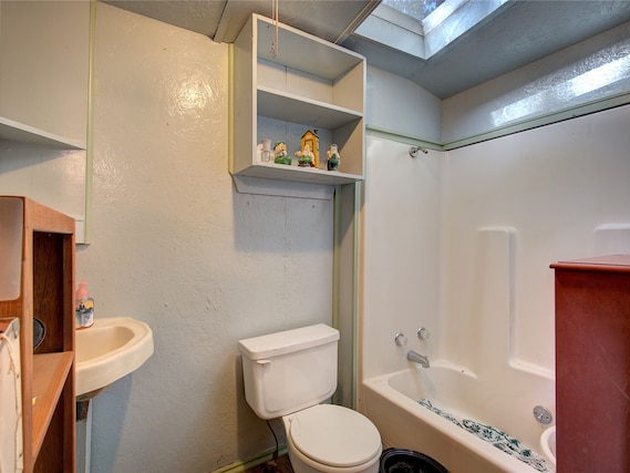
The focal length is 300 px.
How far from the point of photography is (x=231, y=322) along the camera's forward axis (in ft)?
4.83

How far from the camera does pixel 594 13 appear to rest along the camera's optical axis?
4.52 feet

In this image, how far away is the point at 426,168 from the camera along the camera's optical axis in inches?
78.7

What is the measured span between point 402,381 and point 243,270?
118 centimetres

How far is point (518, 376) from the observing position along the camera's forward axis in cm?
169

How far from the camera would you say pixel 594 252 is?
149cm

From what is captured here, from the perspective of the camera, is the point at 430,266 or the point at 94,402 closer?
the point at 94,402

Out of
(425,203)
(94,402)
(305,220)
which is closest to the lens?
(94,402)

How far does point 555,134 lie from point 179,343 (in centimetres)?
216

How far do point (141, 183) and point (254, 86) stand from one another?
638mm

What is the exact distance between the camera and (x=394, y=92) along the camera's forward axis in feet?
6.19

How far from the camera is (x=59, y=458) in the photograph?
69 cm

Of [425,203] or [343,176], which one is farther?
[425,203]

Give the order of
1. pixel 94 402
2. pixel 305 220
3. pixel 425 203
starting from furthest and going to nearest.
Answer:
pixel 425 203
pixel 305 220
pixel 94 402

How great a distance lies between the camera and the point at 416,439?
140 centimetres

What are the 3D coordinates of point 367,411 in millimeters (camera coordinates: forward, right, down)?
(1684, 288, 986)

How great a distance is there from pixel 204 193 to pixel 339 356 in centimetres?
122

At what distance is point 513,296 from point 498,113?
1092mm

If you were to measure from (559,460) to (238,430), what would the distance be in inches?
51.6

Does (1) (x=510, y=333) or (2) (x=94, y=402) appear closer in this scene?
(2) (x=94, y=402)

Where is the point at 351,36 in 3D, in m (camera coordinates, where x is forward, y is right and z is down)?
(1.53, 0.18, -1.03)

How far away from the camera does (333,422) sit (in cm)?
134

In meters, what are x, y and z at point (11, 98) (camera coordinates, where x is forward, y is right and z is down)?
(1.00, -1.08, -0.49)
